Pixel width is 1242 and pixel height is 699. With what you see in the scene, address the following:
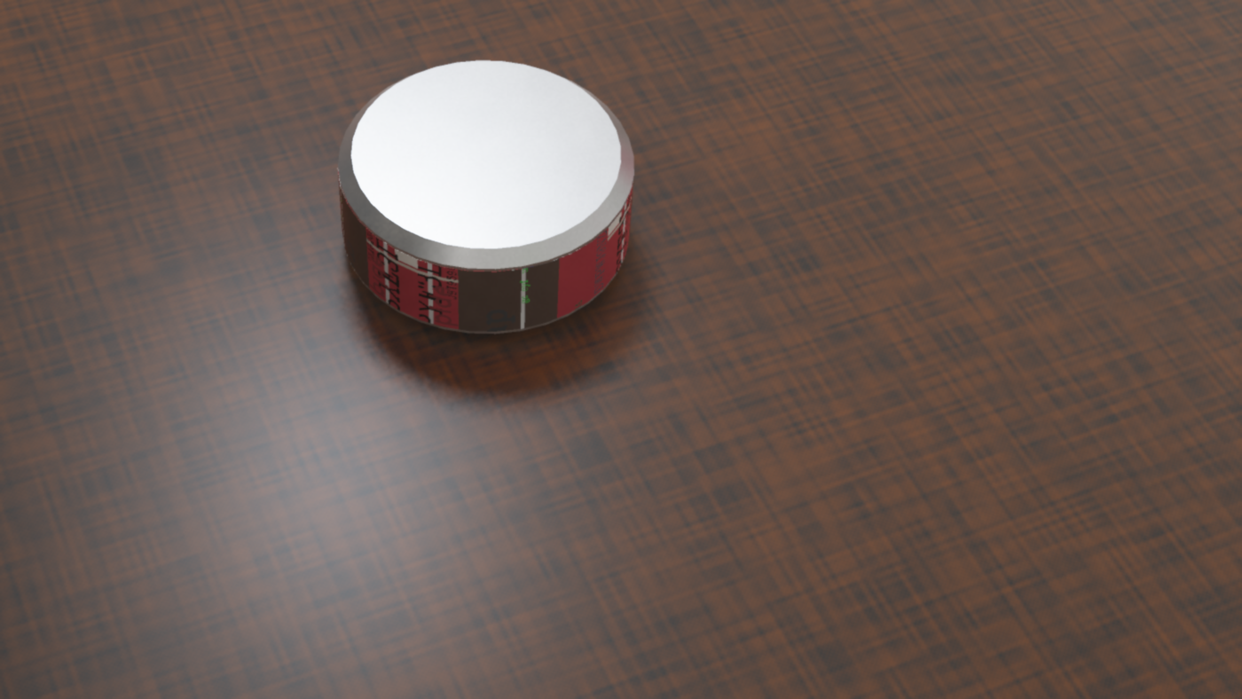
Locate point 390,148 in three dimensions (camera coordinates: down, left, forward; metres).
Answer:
(-0.057, 0.066, 0.632)

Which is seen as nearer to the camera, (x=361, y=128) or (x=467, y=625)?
(x=467, y=625)

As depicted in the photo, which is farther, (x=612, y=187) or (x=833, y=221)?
(x=833, y=221)

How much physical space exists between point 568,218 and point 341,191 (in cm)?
6.6

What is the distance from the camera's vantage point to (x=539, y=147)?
63.5 centimetres

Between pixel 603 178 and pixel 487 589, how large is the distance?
12.6 cm

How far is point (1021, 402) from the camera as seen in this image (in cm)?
62.7

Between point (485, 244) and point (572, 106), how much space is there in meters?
0.061

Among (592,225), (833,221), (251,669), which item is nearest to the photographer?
(251,669)

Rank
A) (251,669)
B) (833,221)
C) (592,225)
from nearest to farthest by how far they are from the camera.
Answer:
(251,669), (592,225), (833,221)

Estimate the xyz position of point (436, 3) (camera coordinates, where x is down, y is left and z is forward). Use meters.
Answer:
(-0.114, 0.060, 0.727)

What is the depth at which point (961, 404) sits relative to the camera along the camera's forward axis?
2.051 feet

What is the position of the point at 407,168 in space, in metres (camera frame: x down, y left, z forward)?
(-0.051, 0.060, 0.627)

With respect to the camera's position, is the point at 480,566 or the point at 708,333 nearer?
the point at 480,566

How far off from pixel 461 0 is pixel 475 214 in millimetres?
137

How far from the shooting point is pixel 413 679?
557mm

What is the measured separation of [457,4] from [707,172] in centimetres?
11.0

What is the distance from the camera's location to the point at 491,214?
2.022 ft

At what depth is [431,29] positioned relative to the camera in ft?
2.357

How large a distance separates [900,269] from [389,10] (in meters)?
0.193

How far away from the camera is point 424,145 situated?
63.3cm

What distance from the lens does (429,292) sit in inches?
24.37

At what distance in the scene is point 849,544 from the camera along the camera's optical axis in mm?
591
